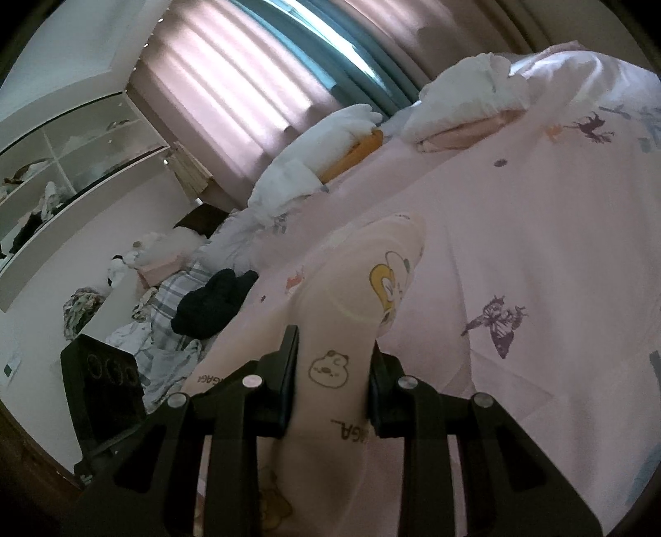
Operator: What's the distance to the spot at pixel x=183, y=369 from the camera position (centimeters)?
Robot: 57.3 cm
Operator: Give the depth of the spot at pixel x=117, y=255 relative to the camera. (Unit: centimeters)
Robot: 110.4 cm
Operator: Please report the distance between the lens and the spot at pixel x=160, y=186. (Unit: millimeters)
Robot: 1440 mm
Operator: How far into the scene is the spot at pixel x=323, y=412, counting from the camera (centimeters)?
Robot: 8.2 cm
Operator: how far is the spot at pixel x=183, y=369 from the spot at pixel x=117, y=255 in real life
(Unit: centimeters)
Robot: 106.1 cm
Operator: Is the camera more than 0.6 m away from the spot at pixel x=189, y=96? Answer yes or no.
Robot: Yes
